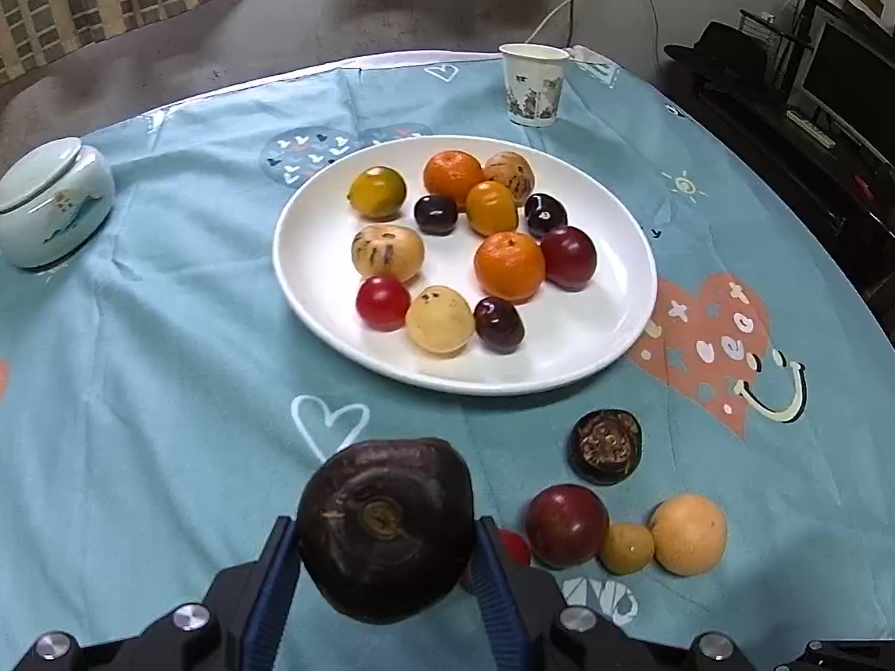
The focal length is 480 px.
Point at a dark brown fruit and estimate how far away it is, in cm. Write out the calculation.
Location: (384, 516)
Edges: (381, 441), (389, 622)
Apparent size = √((389 − 381)² + (622 − 441)²) = 181 px
Actual size ≈ 4.5 cm
Depth = focal length × actual size / apparent size = 480 × 4.5 / 181 = 11.9 cm
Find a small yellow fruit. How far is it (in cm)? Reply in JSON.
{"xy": [627, 548], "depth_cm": 19.8}
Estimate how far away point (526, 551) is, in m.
0.200
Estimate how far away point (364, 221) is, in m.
0.338
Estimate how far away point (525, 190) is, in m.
0.325
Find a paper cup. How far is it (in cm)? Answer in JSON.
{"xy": [532, 65], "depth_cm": 36.3}
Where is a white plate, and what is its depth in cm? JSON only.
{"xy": [575, 333], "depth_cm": 27.8}
